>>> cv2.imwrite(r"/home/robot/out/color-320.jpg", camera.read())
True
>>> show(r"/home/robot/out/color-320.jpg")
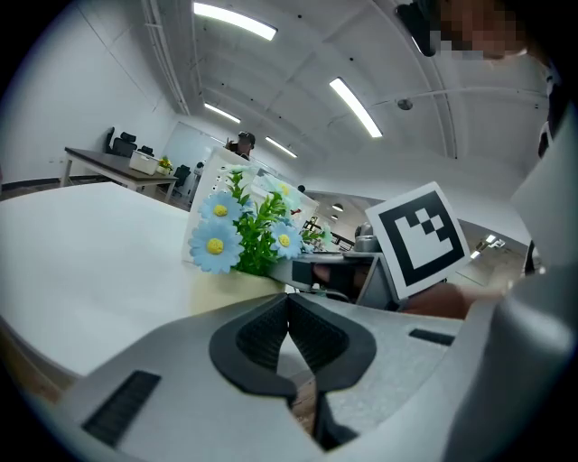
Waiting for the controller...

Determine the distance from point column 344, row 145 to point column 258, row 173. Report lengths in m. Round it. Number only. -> 4.8
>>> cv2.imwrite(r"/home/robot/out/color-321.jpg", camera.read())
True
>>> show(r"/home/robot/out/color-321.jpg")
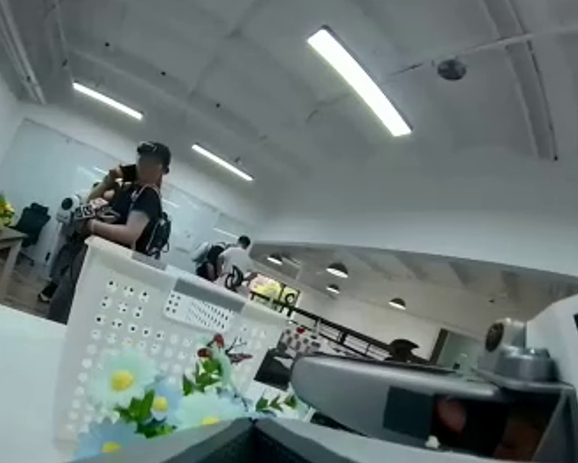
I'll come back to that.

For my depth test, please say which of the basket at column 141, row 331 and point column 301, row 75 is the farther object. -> point column 301, row 75
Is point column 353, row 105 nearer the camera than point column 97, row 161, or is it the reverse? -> point column 353, row 105
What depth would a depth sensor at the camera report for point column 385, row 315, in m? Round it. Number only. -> 6.4
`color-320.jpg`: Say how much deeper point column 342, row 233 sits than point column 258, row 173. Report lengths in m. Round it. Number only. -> 5.9
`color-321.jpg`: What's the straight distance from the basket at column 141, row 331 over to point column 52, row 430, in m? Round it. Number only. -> 0.2
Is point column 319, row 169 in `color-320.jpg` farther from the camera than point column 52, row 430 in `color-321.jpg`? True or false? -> true
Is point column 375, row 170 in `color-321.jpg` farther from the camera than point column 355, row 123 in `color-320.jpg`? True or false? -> true
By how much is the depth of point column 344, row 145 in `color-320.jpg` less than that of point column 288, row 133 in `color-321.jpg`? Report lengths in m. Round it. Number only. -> 0.9
